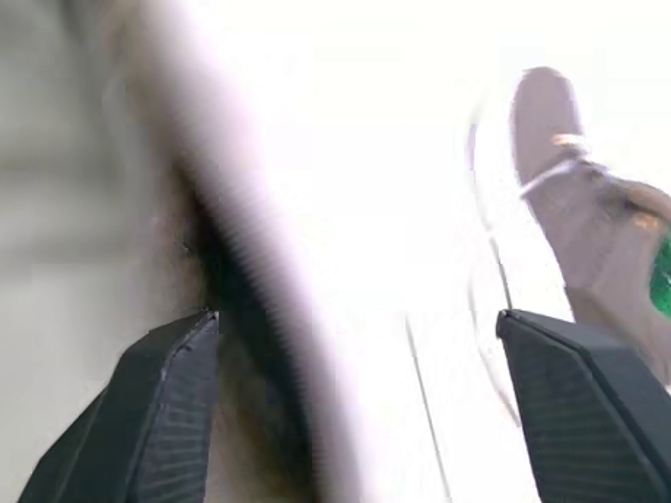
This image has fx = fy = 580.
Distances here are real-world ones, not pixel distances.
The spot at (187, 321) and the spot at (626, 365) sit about 6.4 cm from each other.
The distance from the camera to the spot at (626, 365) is 7.6 cm.
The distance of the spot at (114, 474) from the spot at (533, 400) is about 6.3 cm.
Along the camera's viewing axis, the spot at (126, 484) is 5.8 cm out.
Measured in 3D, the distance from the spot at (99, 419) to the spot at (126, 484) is 1.1 cm.
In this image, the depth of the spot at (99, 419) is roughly 6.5 cm.
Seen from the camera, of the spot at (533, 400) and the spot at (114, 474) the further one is the spot at (533, 400).
